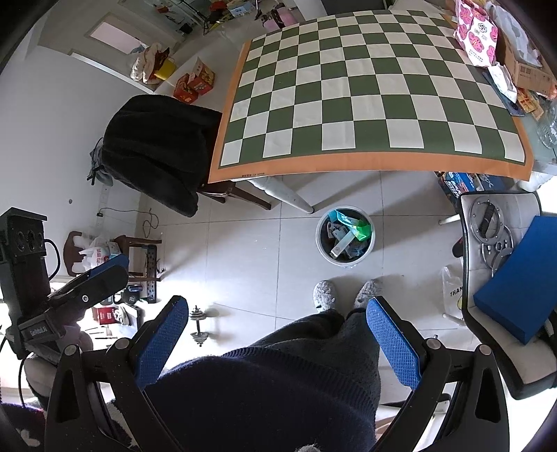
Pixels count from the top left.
**Question:** what depth is point (240,134) at
(a) 56.2 cm
(b) 121.0 cm
**Answer:** (a)

**Question:** Point (252,121) and point (183,165): which one is nearer to the camera?
(a) point (252,121)
(b) point (183,165)
**Answer:** (a)

**Question:** Answer this for the image: point (400,391) closer to the camera than point (290,87)?
(a) No
(b) Yes
**Answer:** (a)

**Question:** How distant is point (183,165) from point (252,121)?
(a) 59.1 cm
(b) 116.6 cm
**Answer:** (a)

**Question:** Camera distance of point (405,186)?
(a) 191.6 cm
(b) 98.9 cm
**Answer:** (b)

